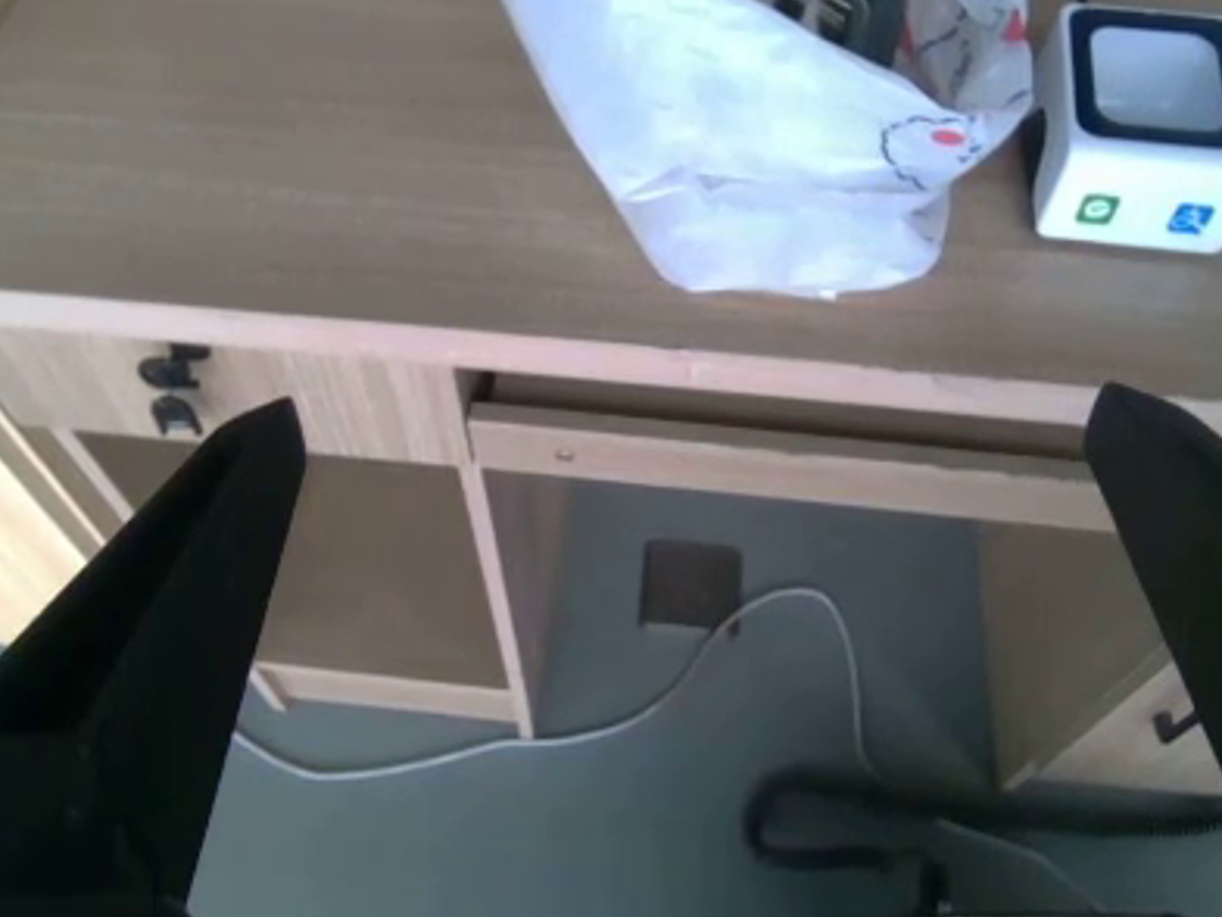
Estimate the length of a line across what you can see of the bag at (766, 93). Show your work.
Real size: about 22.8 cm
Edge pixels: (547, 93), (1030, 93)
Size in the image = 1030 - 547 = 483 px
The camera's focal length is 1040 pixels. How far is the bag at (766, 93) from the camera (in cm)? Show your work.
Distance from the camera = focal length * real size / size in the image = 1040 * 22.8 / 483 = 49.1 cm
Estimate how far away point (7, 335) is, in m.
0.56
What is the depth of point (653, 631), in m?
1.18
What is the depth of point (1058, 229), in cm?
52.5
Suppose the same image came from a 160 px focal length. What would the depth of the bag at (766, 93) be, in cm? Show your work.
Distance from the camera = focal length * real size / size in the image = 160 * 22.8 / 483 = 7.6 cm
